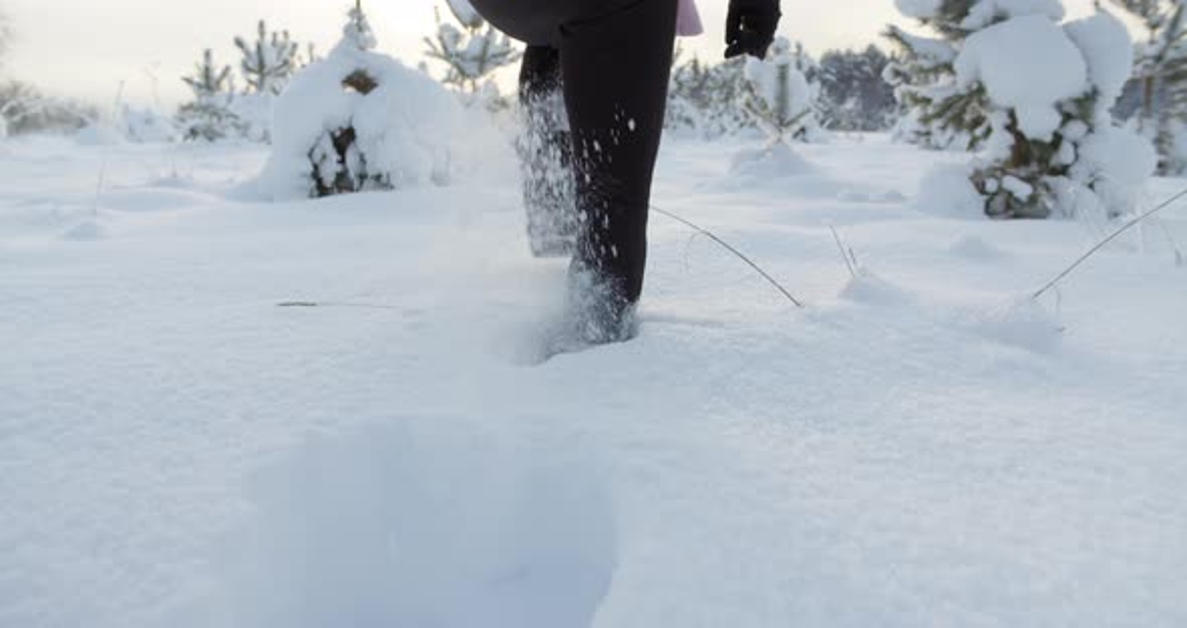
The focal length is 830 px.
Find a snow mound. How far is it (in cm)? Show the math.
Pixel: (375, 117)
Edges: (274, 137), (461, 115)
Size in the image = √((461 − 274)² + (137 − 115)²) = 188 px
Real size ≈ 106.3 cm
Depth = focal length × real size / size in the image = 830 × 106.3 / 188 = 469.3 cm
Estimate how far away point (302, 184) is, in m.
4.53
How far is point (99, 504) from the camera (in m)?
1.40
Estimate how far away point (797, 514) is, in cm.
139.9
